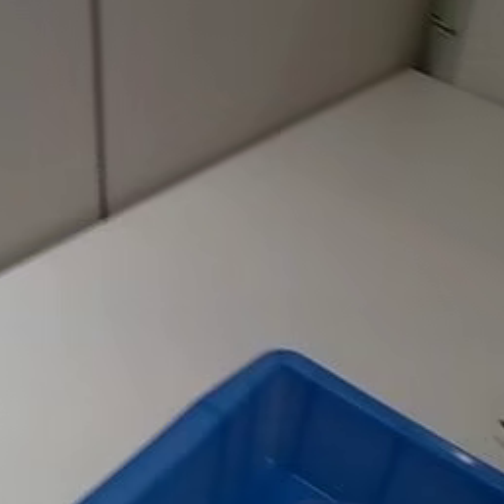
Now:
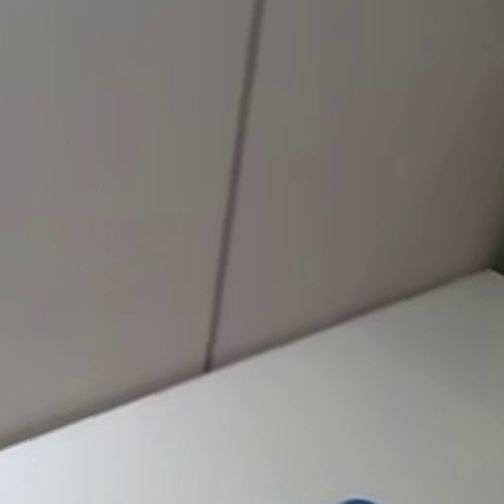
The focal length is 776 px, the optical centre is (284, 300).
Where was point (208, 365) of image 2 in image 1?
[104, 211]
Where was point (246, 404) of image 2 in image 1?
[150, 250]
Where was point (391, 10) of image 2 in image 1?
out of view
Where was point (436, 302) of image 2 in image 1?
[354, 113]
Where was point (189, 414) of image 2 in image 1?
[85, 269]
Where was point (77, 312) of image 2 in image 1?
out of view
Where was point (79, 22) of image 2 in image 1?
out of view
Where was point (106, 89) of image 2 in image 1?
out of view
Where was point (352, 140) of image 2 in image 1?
out of view
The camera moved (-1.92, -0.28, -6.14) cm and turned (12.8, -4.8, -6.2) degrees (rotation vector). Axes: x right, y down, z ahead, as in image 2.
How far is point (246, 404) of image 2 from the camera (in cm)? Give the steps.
Same point in image 1: (150, 250)
Lens distortion: small
Without the rotation = (150, 250) rotated by (-12.8, 4.8, 6.2) degrees = (212, 413)
Parallax in x = 212 - 246 = -34 px
Pixels from centre = 212 - 284 = -72 px
Depth = (focal length × move right - pixels from centre × move ahead) / parallax = (776 × (-1.92) - (-72) × (-6.14)) / (-34) = (-1489.92 - 442.08) / (-34) = -1932 / (-34) = 56.8 cm
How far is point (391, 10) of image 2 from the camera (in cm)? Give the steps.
Same point in image 1: out of view, so can't triangulate
Estimated depth ≈ 57.4 cm
